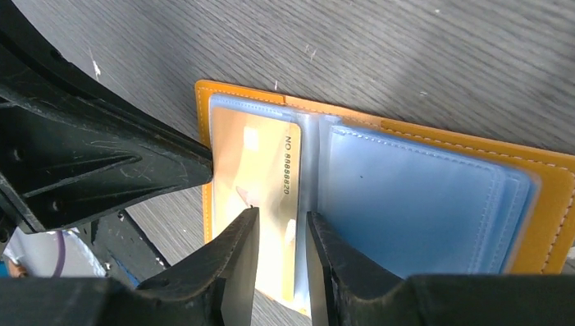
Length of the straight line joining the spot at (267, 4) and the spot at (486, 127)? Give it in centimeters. 9.2 cm
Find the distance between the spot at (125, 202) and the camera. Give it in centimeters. 16.8 cm
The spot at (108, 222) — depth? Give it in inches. 12.4 in
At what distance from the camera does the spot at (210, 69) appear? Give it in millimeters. 173 mm
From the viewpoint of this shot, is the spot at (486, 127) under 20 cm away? Yes
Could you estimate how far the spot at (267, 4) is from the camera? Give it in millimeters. 141 mm
